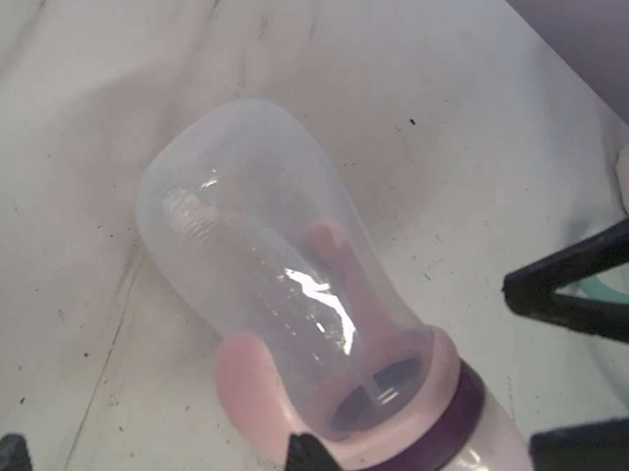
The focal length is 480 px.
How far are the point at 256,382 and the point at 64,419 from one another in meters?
0.082

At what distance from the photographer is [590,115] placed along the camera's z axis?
0.507 metres

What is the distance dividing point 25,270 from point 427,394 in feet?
0.506

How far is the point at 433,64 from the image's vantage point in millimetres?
405

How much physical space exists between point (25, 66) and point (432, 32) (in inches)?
13.00

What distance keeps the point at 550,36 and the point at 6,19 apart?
0.548 m

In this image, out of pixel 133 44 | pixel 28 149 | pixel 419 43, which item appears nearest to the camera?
pixel 28 149

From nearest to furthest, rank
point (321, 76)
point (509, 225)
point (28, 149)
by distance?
1. point (28, 149)
2. point (321, 76)
3. point (509, 225)

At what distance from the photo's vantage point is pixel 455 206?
34.8 cm

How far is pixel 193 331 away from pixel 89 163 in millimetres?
88

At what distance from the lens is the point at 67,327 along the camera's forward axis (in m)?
0.177

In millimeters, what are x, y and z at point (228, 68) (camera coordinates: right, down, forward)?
(-51, -94, 281)

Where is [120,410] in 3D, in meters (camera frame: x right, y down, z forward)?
(-0.075, 0.065, 0.180)

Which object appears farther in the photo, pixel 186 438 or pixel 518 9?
pixel 518 9

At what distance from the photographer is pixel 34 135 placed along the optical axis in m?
0.194

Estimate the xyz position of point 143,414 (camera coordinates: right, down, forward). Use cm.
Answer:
(-6.7, 6.7, 18.5)

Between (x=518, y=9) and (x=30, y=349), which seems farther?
(x=518, y=9)

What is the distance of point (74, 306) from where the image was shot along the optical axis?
18.1 cm

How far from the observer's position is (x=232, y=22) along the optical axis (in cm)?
29.8

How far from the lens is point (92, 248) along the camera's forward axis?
0.636ft

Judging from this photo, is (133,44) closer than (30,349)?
No

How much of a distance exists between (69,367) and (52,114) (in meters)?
0.112

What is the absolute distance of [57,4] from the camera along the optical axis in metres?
0.227
